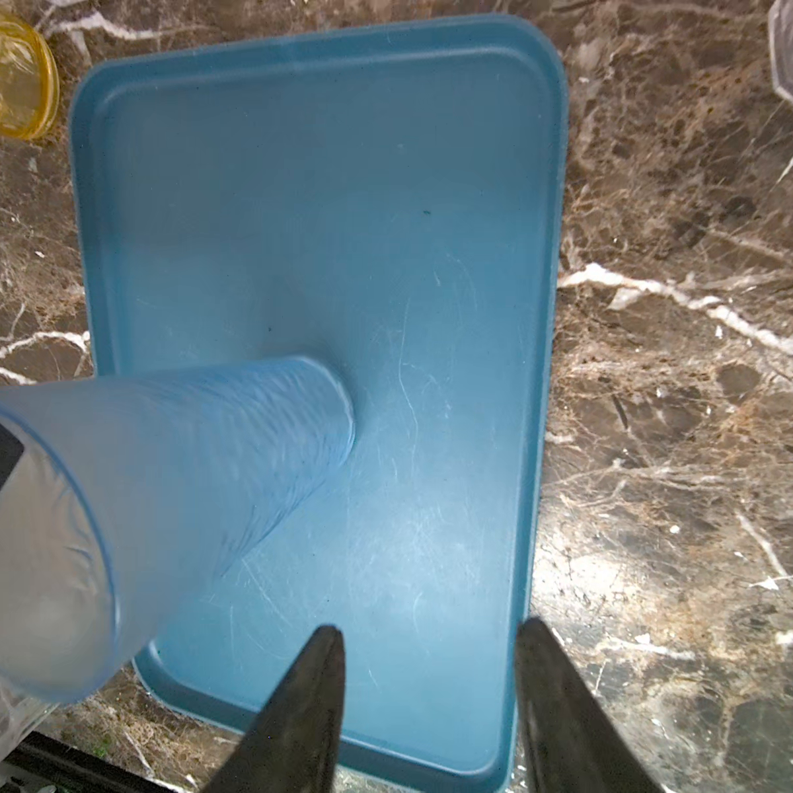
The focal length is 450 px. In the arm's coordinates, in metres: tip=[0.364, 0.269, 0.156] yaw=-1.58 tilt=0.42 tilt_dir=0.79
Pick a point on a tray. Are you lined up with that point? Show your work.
Tray: pixel (319, 188)
Where the gripper would land: (509, 450)
Gap right in the image ≈ -0.097 m
Gap up in the image ≈ 0.121 m
Image right, in the arm's axes = (cos(yaw), sin(yaw)) = (cos(-1.58), sin(-1.58)) = (-0.009, -1.000)
Image up, in the arm's axes = (-sin(yaw), cos(yaw)) = (1.000, -0.009)
Move = gap right × image right + gap up × image up = -0.097 × (-0.009, -1.000) + 0.121 × (1.000, -0.009) = (0.122, 0.096) m
Goal = tip + move = (0.364, 0.269) + (0.122, 0.096) = (0.486, 0.365) m
Distance to move = √(0.122² + 0.096²) = 0.155 m
Lined up (within 0.02 m)? 0.155 ≥ 0.02, so no
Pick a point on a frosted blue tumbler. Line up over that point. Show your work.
Frosted blue tumbler: pixel (169, 464)
Where the gripper would land: (509, 450)
Gap right in the image ≈ -0.081 m
Gap up in the image ≈ 0.025 m, ignoring height (the point only appears below the landing spot because of the viewpoint)
Image right, in the arm's axes = (cos(yaw), sin(yaw)) = (cos(-1.58), sin(-1.58)) = (-0.009, -1.000)
Image up, in the arm's axes = (-sin(yaw), cos(yaw)) = (1.000, -0.009)
Move = gap right × image right + gap up × image up = -0.081 × (-0.009, -1.000) + 0.025 × (1.000, -0.009) = (0.026, 0.081) m
Goal = tip + move = (0.364, 0.269) + (0.026, 0.081) = (0.390, 0.350) m
Distance to move = √(0.026² + 0.081²) = 0.085 m
Lined up to begin with (within 0.02 m)? 0.085 ≥ 0.02, so no
